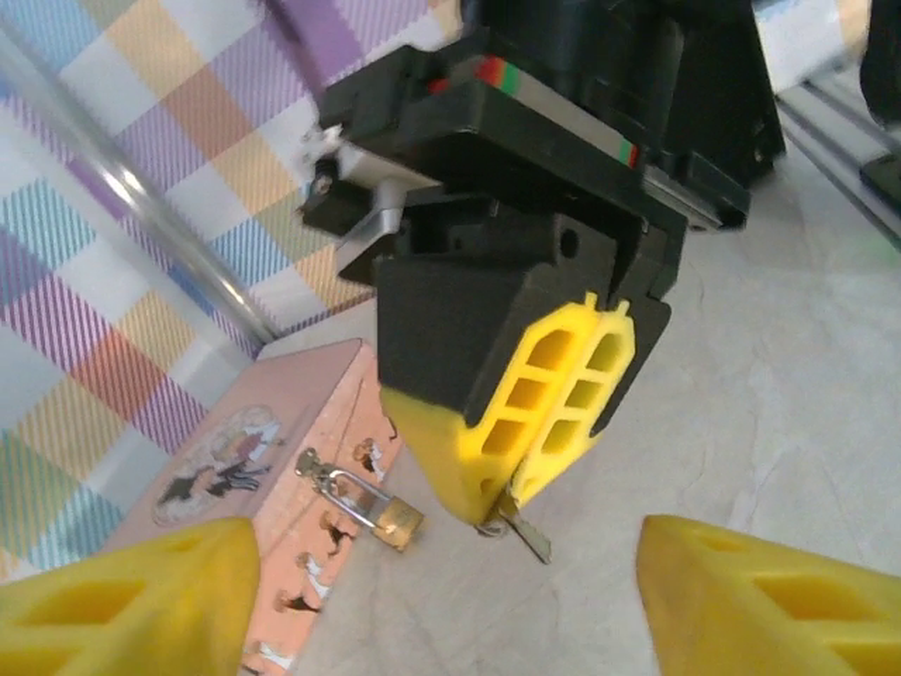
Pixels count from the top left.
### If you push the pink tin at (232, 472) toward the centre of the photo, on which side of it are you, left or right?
left

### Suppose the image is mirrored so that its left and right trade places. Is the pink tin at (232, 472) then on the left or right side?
right

